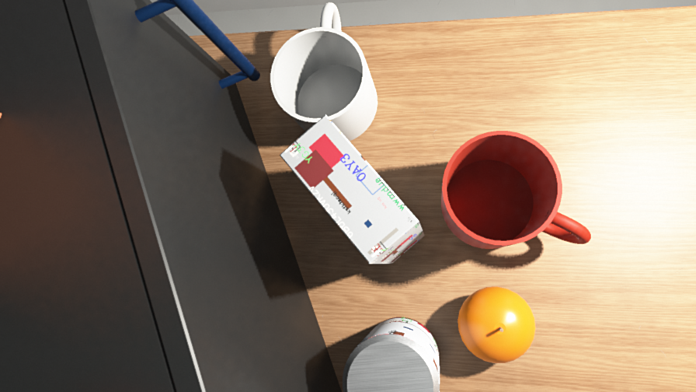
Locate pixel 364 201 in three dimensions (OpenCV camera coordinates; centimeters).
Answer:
(1.0, 0.3, 31.7)

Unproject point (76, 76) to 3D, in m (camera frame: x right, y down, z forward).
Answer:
(-0.143, -0.063, 0.271)

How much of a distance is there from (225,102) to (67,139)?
0.20 meters

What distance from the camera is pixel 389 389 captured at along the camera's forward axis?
1.128ft

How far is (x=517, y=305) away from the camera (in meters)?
0.41

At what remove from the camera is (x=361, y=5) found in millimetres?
1181

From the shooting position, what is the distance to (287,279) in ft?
1.42

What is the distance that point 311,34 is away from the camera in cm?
43.7

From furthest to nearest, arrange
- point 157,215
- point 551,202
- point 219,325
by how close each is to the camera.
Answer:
point 551,202
point 219,325
point 157,215

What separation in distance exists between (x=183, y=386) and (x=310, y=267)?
0.824 ft

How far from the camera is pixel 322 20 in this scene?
441mm

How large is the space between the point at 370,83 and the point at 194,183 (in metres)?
0.19

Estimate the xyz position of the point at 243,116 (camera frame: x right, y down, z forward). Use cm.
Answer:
(-10.2, -7.7, 50.0)

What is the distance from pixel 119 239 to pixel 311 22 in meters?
1.03

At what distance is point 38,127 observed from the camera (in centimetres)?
27.1

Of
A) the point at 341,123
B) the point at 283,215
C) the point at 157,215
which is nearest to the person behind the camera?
the point at 157,215

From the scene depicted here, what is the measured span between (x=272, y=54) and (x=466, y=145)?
242 mm

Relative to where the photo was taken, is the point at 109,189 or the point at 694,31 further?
the point at 694,31

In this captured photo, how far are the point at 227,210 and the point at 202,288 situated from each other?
0.298 ft

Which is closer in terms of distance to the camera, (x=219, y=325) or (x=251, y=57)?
(x=219, y=325)

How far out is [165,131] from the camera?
308mm

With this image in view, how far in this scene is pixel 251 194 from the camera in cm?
42.7

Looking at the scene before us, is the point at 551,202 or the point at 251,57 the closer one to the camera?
the point at 551,202
